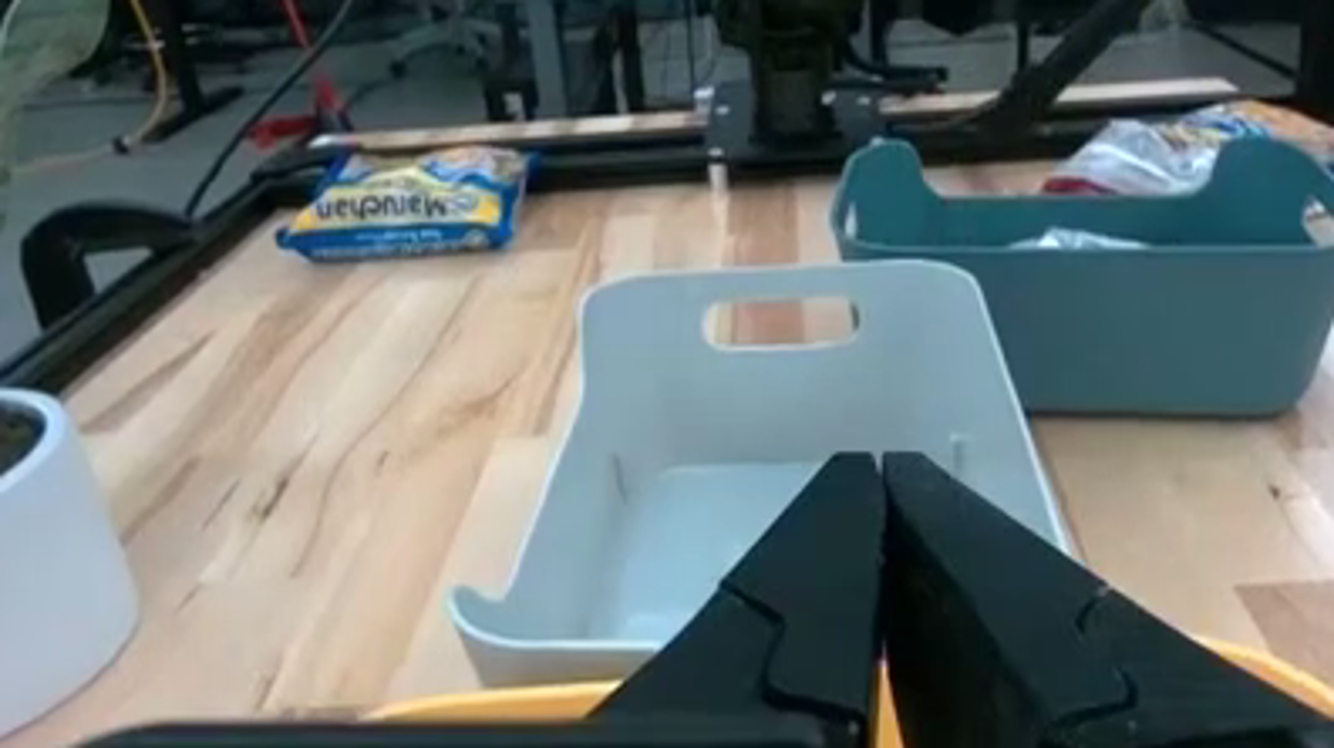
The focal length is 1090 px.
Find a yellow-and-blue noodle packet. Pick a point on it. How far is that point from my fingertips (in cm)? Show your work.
Where the fingertips would meet: at (872, 504), depth ≈ 11.0 cm
Yellow-and-blue noodle packet: at (399, 207), depth ≈ 65.3 cm
Ahead = object depth - fingertip depth = 65.3 - 11.0 = 54.3 cm
Right of the fingertips ≈ -23.3 cm
Down from the fingertips ≈ -8.3 cm
Straight-line distance = √(ahead² + right² + down²) = √(54.3² + (-23.3)² + (-8.3)²) = 59.7 cm
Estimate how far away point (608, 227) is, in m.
0.686
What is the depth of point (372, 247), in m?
0.656
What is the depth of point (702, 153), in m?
0.761
